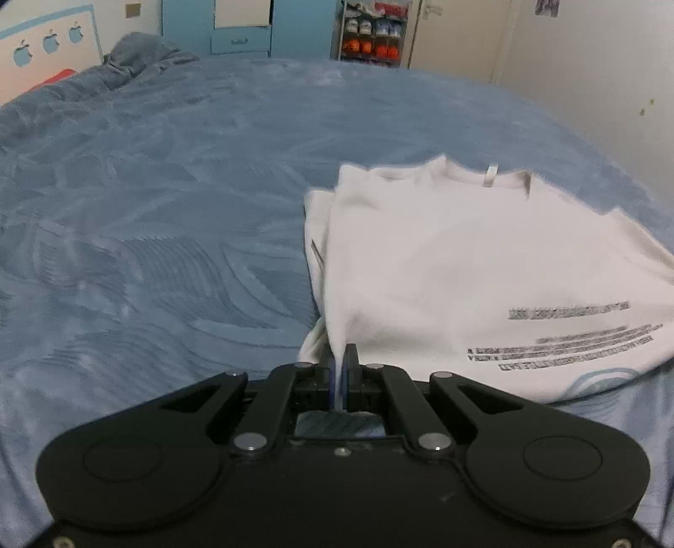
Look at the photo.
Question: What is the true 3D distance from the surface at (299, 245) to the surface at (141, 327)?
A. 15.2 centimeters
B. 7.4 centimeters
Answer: A

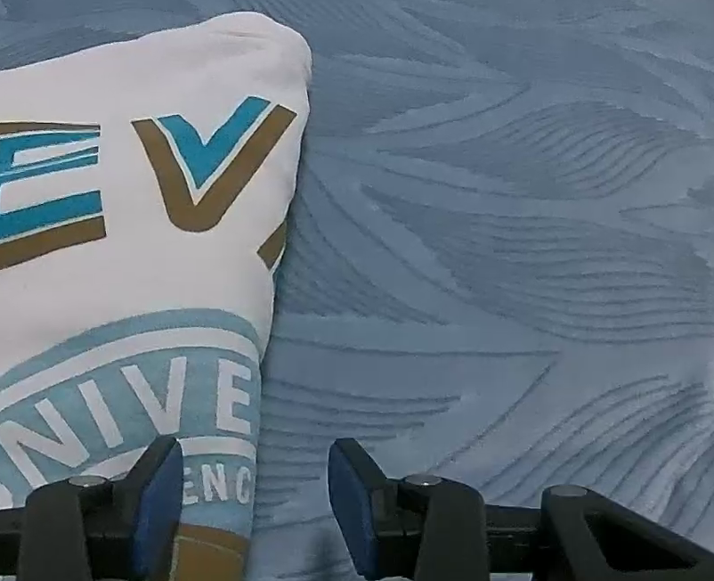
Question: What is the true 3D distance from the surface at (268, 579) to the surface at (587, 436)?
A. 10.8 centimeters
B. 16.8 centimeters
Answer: A

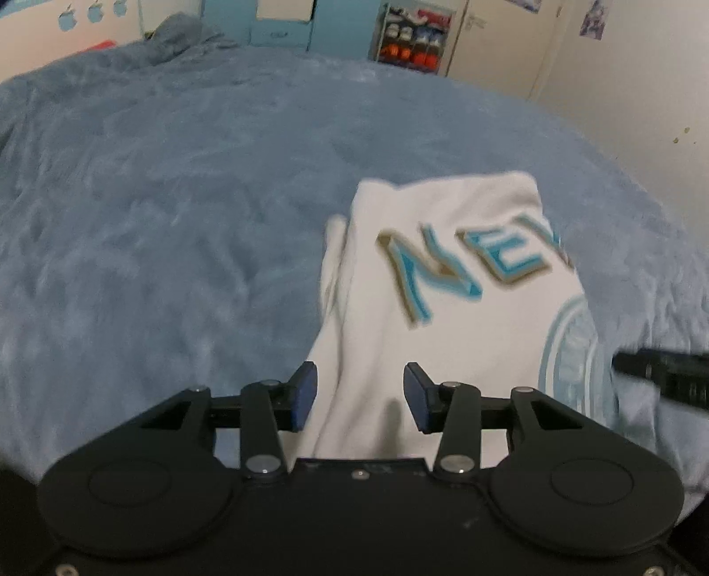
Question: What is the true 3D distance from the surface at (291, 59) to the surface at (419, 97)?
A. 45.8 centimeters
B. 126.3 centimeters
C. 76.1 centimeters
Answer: A

